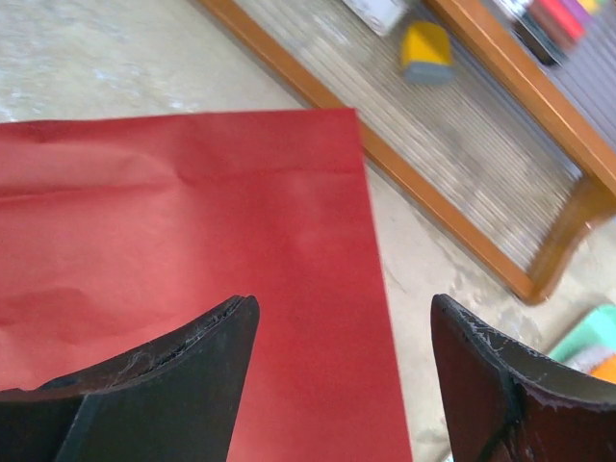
1. Would you say the red paper located at (137, 217) is left or right of the gripper?
Options: left | right
left
2. I want to know how far the red paper located at (137, 217) is from the camera.
Options: 10 inches | 4 inches | 2 inches | 1 inch
10 inches
